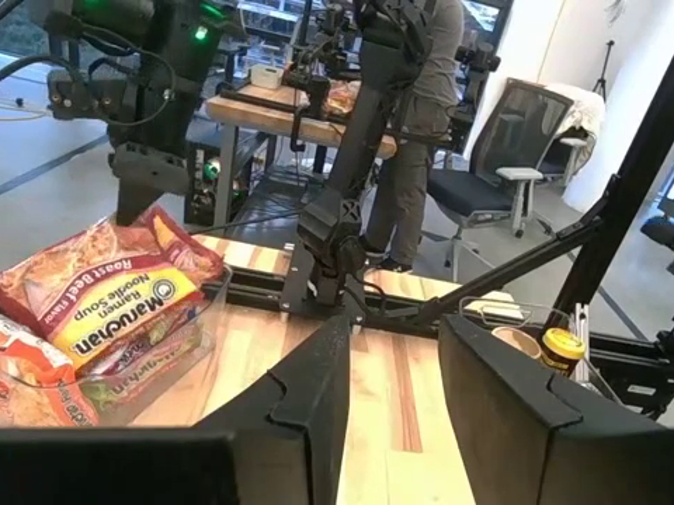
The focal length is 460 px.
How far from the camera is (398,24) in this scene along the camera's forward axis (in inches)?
20.17

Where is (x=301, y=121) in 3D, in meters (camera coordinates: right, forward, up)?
(-0.139, 1.812, 0.519)

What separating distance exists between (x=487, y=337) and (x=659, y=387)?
2.667ft

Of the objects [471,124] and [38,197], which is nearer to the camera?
[471,124]

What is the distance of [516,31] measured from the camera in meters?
3.755

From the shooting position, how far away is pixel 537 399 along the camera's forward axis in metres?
0.064

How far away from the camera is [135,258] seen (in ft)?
1.471

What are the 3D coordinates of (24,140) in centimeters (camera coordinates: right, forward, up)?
(-227.0, 340.4, 81.2)

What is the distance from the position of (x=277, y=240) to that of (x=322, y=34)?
1053mm

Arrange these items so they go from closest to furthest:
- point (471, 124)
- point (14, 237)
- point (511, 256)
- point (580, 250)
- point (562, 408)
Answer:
point (562, 408) → point (580, 250) → point (471, 124) → point (14, 237) → point (511, 256)

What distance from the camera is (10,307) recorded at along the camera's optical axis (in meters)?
0.398

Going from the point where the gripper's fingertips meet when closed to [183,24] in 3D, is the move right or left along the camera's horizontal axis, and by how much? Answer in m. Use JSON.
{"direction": "left", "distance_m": 0.139}

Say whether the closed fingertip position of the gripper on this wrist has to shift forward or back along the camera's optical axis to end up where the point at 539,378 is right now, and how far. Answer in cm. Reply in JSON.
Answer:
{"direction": "back", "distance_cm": 3.8}

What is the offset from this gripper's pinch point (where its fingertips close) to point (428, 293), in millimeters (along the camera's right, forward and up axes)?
(148, 691, -53)

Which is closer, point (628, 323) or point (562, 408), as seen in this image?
point (562, 408)

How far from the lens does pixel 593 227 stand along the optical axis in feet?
1.947

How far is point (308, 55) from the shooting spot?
1.751m

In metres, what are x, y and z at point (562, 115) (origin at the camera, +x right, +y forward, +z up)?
(1.344, 2.637, 0.816)

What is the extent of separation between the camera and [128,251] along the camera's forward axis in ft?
1.477

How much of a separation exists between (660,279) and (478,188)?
1.794 metres

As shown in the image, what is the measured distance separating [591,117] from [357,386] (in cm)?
327.7

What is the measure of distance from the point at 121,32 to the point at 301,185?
2754 millimetres

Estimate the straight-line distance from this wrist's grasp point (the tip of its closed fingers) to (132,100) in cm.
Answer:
36.0

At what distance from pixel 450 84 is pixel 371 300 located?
134.6 cm

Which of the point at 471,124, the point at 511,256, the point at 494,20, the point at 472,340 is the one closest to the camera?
the point at 472,340

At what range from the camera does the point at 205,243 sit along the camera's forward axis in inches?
31.72

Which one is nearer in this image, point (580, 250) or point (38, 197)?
point (580, 250)
